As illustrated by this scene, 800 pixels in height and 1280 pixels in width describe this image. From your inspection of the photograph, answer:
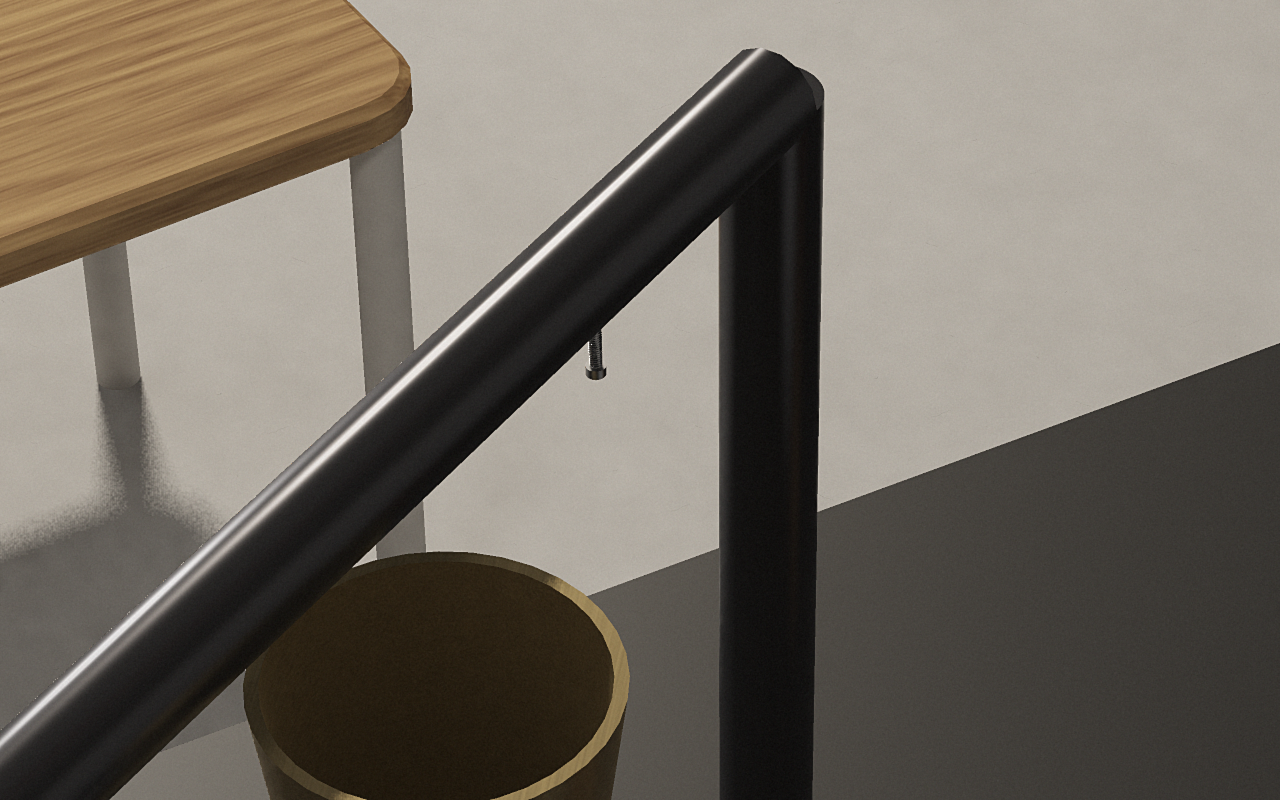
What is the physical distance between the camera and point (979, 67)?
3049mm

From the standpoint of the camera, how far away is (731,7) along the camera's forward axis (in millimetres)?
3109

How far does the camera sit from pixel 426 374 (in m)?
0.885

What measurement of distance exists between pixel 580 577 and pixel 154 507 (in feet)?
0.893

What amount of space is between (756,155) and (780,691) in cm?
17.6

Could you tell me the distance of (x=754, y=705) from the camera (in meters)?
1.082

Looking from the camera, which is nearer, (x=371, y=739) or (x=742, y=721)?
(x=371, y=739)

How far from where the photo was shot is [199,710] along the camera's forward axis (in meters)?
0.833

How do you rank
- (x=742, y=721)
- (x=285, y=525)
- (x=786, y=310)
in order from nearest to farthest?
1. (x=285, y=525)
2. (x=786, y=310)
3. (x=742, y=721)

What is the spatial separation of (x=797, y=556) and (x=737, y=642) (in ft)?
0.105

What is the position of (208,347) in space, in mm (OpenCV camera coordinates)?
(-278, -34, 2823)

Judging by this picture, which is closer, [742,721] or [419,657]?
[419,657]

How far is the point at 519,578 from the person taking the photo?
0.878 m

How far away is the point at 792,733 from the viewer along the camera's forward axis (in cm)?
109.0

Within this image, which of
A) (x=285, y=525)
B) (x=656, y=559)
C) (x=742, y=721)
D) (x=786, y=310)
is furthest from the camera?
(x=656, y=559)

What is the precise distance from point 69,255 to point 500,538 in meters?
0.554

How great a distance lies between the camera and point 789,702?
1082 millimetres

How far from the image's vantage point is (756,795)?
1102 millimetres

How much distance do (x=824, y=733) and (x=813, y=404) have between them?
0.251m

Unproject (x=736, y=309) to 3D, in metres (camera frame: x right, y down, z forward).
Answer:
(0.022, -0.021, 1.005)

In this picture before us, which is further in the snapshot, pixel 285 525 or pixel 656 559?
pixel 656 559

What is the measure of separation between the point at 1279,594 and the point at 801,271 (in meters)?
0.352

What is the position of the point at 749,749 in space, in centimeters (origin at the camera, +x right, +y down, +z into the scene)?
(2.7, 8.7, 109.2)
